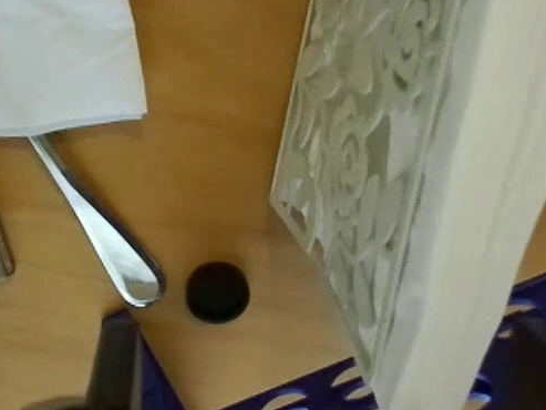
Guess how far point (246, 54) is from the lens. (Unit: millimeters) 354 millimeters
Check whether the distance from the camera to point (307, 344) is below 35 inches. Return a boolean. true
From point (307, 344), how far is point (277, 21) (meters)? 0.163 meters
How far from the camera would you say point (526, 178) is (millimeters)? 213 millimeters
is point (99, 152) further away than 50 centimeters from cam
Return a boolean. false
